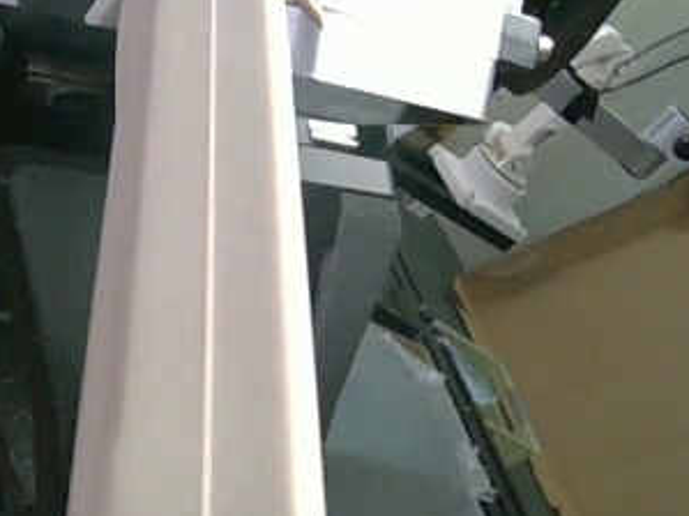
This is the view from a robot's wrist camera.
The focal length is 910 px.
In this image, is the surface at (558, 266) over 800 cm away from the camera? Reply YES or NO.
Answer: NO.
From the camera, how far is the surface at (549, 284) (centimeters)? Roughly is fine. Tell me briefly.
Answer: The distance between the lens and the surface at (549, 284) is 374 cm.
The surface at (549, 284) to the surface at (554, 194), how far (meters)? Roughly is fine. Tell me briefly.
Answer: Straight-line distance, the surface at (549, 284) to the surface at (554, 194): 0.39 m.
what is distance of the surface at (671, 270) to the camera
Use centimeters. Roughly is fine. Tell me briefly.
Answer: The surface at (671, 270) is at a depth of 346 cm.
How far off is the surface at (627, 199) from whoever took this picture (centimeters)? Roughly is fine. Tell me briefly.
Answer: The surface at (627, 199) sits 366 cm from the camera.
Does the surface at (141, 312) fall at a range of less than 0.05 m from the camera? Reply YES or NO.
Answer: NO.
